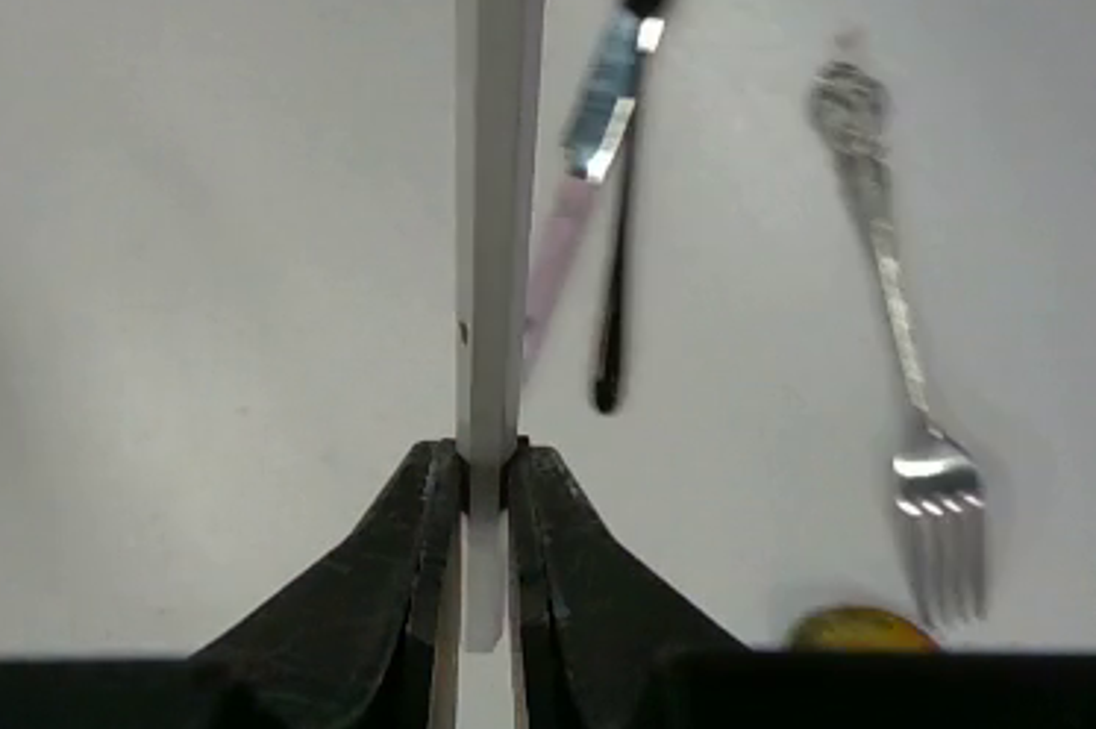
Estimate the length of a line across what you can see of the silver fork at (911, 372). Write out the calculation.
Actual size ~ 21.1 cm
Edge pixels: (843, 37), (962, 618)
Size in the image = sqrt((962 - 843)**2 + (618 - 37)**2) = 593 px
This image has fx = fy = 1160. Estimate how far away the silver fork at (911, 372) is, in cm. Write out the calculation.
Distance from the camera = focal length * actual size / size in the image = 1160 * 21.1 / 593 = 41.3 cm
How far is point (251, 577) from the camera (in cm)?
44.3
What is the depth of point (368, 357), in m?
0.444
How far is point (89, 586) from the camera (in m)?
0.455
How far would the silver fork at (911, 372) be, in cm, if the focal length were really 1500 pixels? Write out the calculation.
Distance from the camera = focal length * actual size / size in the image = 1500 * 21.1 / 593 = 53.4 cm
